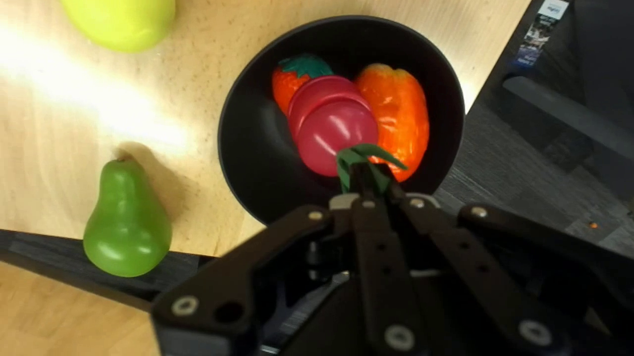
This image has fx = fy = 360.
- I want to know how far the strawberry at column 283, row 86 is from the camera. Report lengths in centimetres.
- ~24.1 centimetres.
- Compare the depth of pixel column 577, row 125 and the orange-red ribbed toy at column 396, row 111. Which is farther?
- Pixel column 577, row 125.
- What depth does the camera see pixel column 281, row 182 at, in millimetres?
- ~310 millimetres.
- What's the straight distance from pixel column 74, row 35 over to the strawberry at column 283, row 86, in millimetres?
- ~149 millimetres.
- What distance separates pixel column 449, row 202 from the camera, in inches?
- ~60.5 inches.
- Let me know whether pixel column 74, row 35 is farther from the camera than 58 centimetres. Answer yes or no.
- No.
